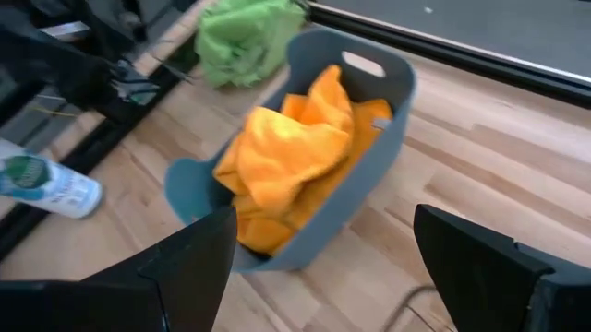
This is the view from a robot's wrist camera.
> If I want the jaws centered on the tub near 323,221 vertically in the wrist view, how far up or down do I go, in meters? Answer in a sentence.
On the wrist cam picture, the tub near 323,221 is away from where the fingers aim, vertically, by 0.097 metres down.
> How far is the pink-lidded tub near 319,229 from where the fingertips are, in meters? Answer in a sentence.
I can't see the pink-lidded tub here.
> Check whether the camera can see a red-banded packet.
No.
